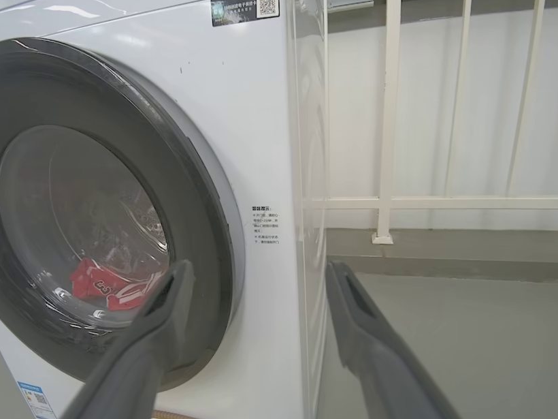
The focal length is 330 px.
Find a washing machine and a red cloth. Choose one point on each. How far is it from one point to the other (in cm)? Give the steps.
Washing machine: pixel (108, 95), depth ≈ 32.4 cm
Red cloth: pixel (96, 279), depth ≈ 57.5 cm
Gap in the image plane ≈ 24.2 cm
Depth gap = 57.5 − 32.4 = 25.1 cm
Straight-line distance = √(gap in the image plane² + depth gap²) = √(24.2² + 25.1²) = 34.9 cm
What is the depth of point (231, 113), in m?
0.34
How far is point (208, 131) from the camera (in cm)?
35.9
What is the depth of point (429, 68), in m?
1.12
